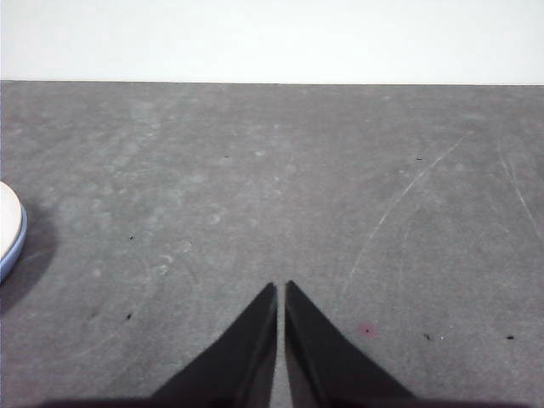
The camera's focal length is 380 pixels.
Point (245, 183) is how far from the camera, in cm? Digits only.
40.3
Point (232, 124) is how far from the camera, in cm? Digits only.
53.5
Point (443, 94) is how far from the camera, in cm? Digits only.
63.7
Point (439, 17) is how far from the camera, in cm? Digits only.
61.8
Point (293, 297) is how far from the camera, in cm? Digits only.
10.8
Point (23, 378) is how far from the camera, in cm? Digits only.
22.0
